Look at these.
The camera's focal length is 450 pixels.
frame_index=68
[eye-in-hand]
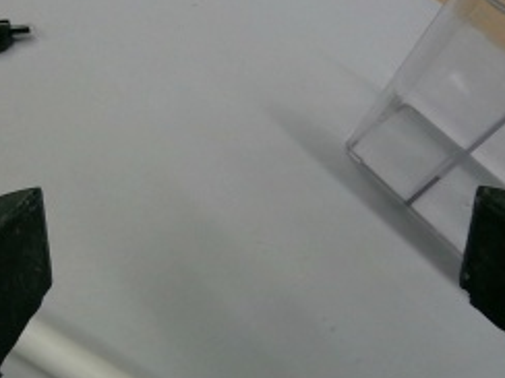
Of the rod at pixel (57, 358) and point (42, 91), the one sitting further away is point (42, 91).
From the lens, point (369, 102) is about 26 cm away.
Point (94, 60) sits 23 cm from the camera.
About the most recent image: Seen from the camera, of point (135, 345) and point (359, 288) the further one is point (359, 288).
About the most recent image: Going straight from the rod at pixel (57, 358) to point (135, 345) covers 3 cm.
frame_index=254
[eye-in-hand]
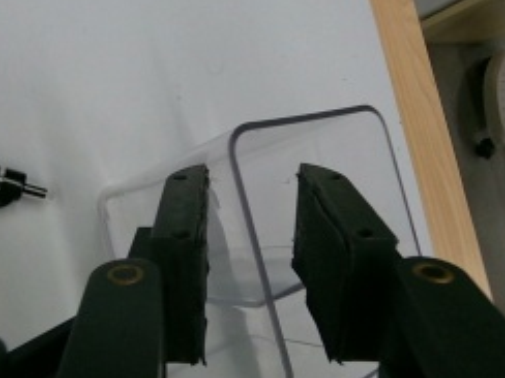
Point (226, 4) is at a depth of 25 cm.
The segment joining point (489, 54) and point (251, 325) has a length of 202 cm.
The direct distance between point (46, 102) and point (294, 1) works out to 17 cm.
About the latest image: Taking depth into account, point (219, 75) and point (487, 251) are 160 cm apart.
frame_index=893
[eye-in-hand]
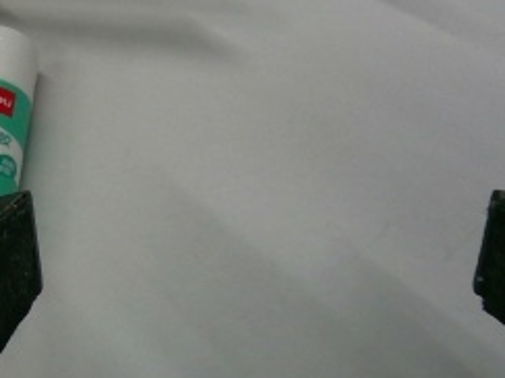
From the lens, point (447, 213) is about 14 cm away.
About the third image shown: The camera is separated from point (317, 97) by 16 cm.
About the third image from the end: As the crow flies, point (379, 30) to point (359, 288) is 18 cm.
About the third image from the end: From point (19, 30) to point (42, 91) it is 4 cm.
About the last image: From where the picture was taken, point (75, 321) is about 13 cm away.
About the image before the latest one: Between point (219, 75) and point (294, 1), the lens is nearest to point (219, 75).
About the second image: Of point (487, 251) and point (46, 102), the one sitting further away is point (487, 251).
